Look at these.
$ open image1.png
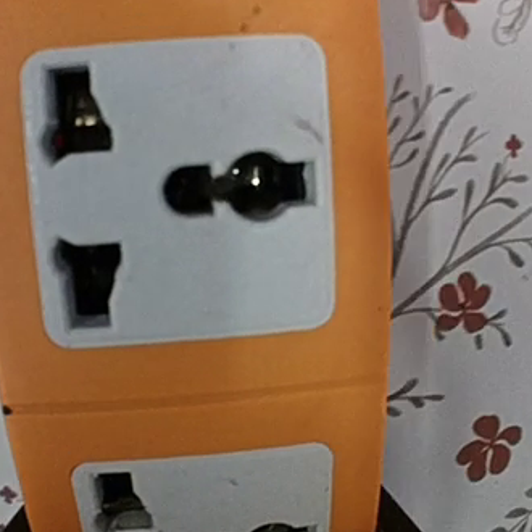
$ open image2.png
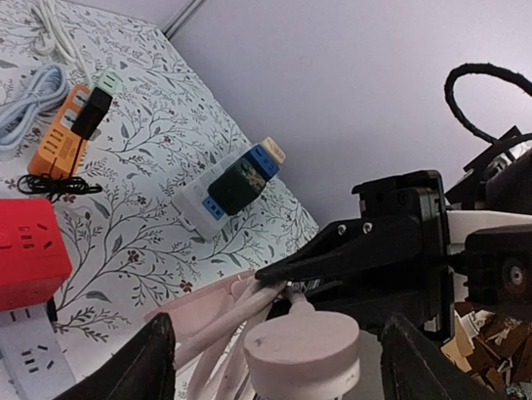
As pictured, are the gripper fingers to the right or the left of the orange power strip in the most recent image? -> right
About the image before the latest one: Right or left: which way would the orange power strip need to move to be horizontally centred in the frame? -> right
